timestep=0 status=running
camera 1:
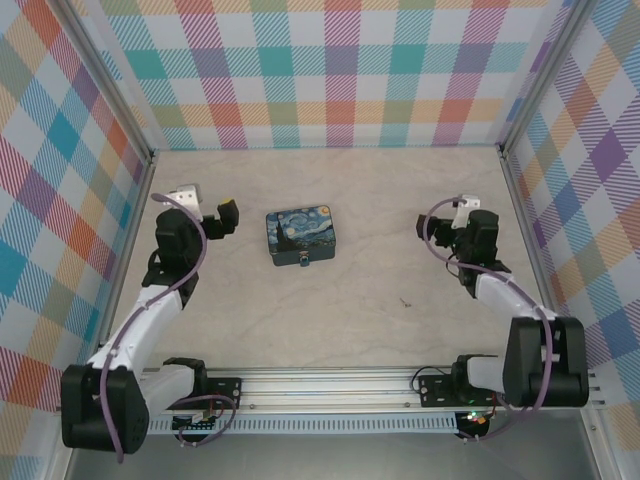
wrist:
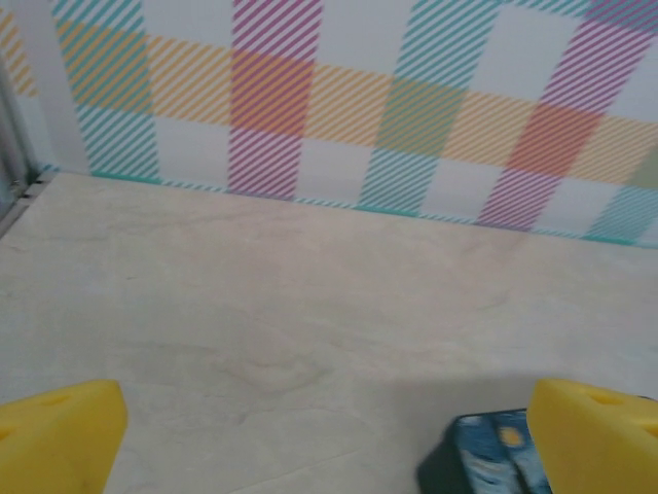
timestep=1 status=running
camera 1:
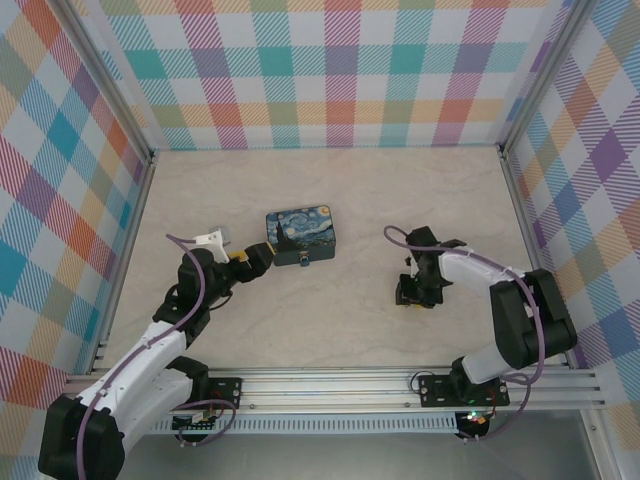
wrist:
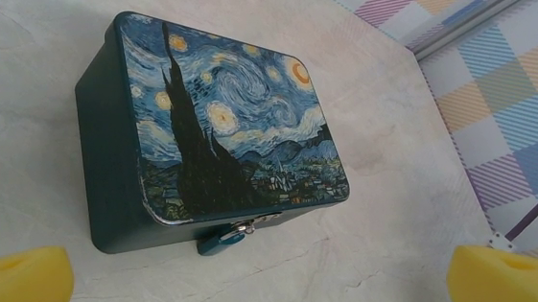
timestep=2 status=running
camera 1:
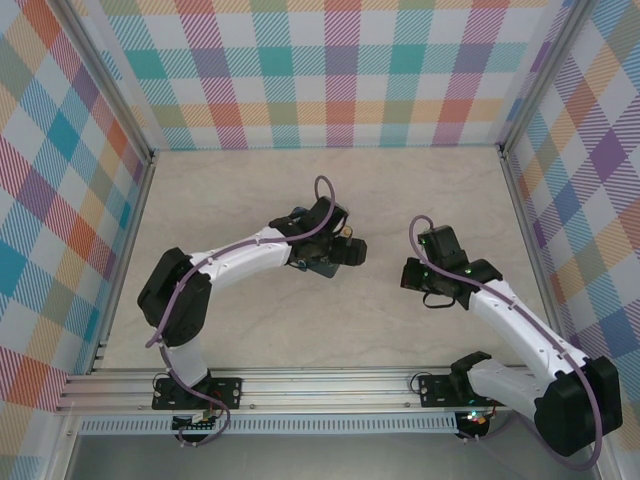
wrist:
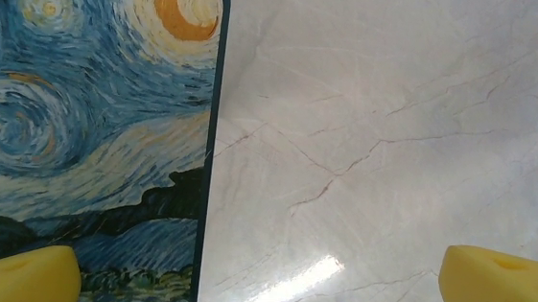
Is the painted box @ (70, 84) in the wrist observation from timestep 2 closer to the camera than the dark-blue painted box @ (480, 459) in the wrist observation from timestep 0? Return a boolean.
true
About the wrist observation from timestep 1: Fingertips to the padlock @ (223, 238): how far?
~0.163 meters
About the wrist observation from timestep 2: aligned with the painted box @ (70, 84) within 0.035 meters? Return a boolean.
false
